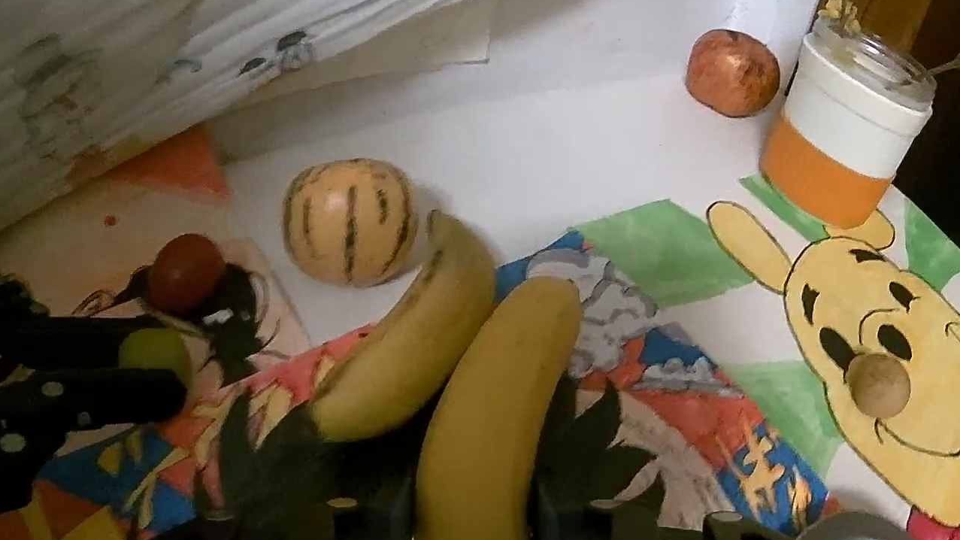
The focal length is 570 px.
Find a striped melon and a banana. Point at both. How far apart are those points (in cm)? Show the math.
Striped melon: at (347, 213), depth ~ 18.3 cm
Banana: at (401, 362), depth ~ 17.0 cm
Offset in the image plane ~ 5.4 cm
Depth offset = 18.3 - 17.0 = 1.3 cm
Straight-line distance = sqrt(offset in the image plane**2 + depth offset**2) = sqrt(5.4**2 + 1.3**2) = 5.6 cm
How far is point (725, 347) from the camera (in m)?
0.22
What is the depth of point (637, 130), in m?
0.31
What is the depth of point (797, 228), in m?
0.28
